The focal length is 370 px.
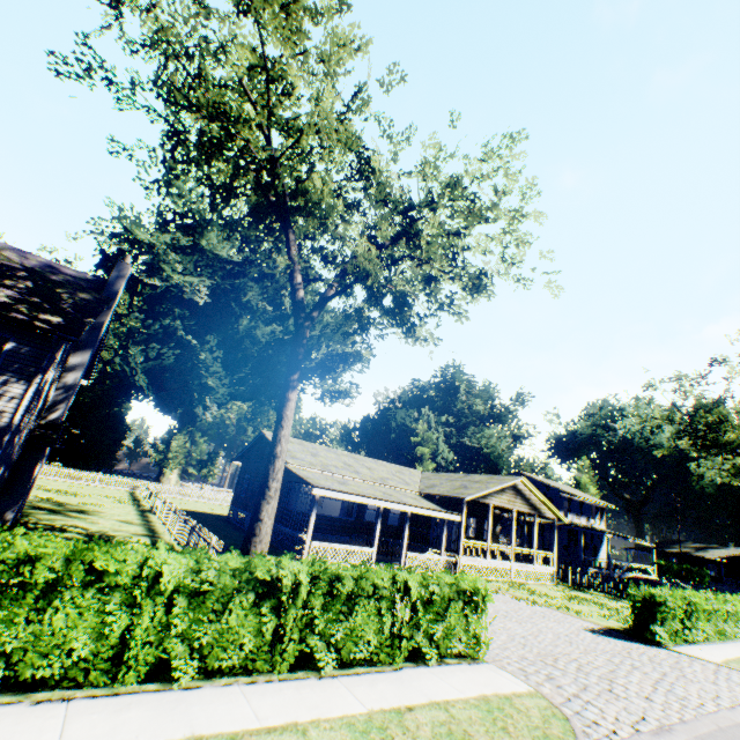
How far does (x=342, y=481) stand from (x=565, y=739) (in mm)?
16628

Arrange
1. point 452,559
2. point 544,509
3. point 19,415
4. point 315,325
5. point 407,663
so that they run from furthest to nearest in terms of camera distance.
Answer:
point 315,325 > point 544,509 > point 452,559 > point 19,415 > point 407,663

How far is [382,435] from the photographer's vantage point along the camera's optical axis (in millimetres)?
62781

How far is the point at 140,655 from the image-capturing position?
5309 mm

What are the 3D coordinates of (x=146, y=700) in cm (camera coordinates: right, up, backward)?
(-305, -450, -505)

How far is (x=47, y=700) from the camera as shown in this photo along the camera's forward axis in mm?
4688

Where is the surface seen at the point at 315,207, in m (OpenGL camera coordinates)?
(-2.44, 7.22, -16.45)

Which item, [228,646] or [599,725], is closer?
[228,646]

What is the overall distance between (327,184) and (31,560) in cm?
1738

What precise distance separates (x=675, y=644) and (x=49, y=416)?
88.4 feet

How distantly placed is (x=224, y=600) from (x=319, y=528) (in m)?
16.5

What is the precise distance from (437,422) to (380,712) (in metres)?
55.5

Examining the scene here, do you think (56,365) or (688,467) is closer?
(56,365)

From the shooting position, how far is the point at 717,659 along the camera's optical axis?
1314cm

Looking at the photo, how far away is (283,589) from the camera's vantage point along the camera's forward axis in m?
6.61

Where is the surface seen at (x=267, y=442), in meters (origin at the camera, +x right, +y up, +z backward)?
(-7.52, -5.31, -27.19)

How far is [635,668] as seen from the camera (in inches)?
414

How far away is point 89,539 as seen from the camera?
14156 mm

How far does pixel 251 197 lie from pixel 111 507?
71.2 ft

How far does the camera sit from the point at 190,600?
597 cm

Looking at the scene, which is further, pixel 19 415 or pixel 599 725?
pixel 19 415

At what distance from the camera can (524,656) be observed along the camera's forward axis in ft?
32.7

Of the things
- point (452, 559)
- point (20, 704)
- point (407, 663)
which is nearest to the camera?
point (20, 704)
